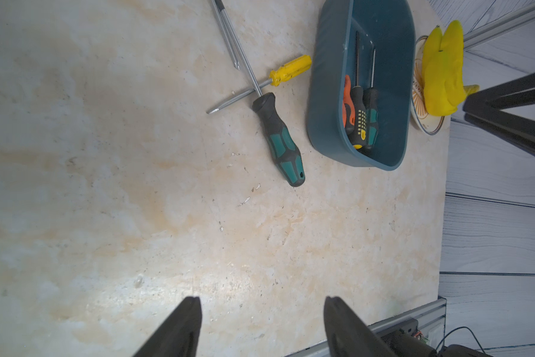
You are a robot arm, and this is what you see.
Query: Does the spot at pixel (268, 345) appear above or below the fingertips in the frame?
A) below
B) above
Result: A
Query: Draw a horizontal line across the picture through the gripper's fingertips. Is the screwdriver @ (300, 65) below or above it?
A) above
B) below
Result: A
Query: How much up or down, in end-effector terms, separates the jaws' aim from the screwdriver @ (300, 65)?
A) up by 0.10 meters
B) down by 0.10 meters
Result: A
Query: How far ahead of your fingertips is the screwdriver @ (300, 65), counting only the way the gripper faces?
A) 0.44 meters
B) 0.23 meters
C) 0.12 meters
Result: B
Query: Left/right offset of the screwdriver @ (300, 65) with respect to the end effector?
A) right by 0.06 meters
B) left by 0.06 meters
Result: A
